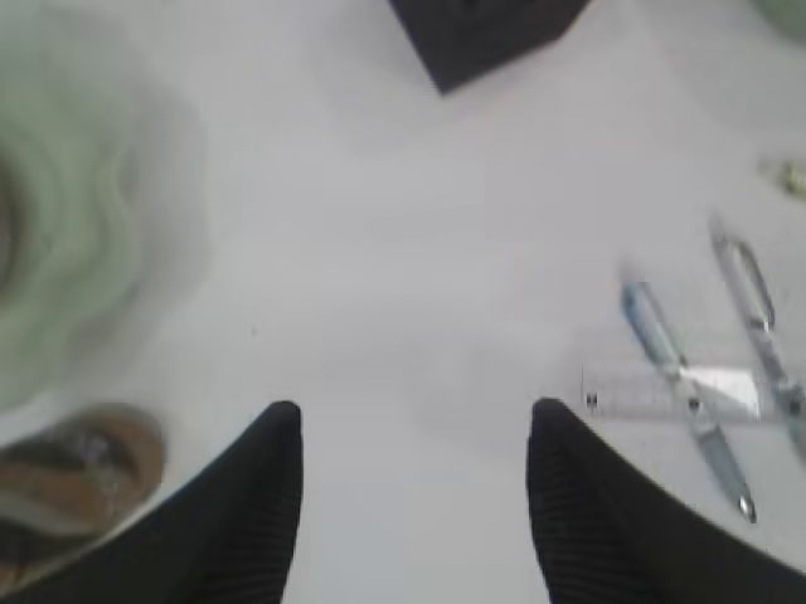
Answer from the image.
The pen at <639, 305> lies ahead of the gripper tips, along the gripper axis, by 0.181 metres.
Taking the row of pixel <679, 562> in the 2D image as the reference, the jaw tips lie above it.
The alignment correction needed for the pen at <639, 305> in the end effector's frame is 0.113 metres right and 0.048 metres down.
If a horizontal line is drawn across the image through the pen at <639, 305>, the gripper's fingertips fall below it.
